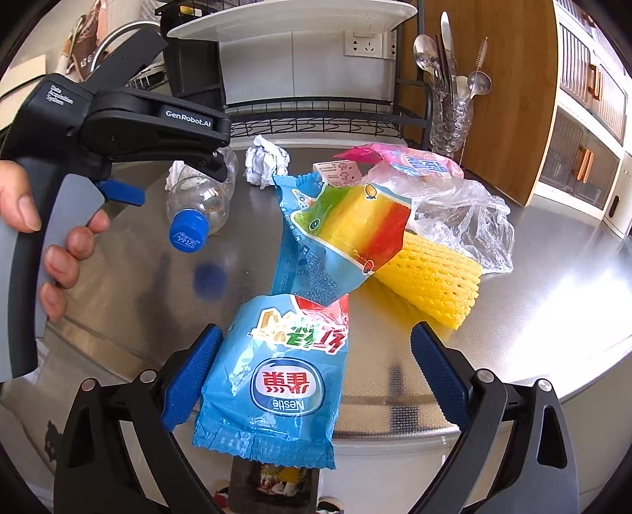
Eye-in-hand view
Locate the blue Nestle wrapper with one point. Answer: (273, 392)
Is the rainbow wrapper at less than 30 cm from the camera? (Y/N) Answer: Y.
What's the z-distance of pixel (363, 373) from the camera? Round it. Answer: 12 cm.
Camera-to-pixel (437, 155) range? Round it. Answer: 24 cm.
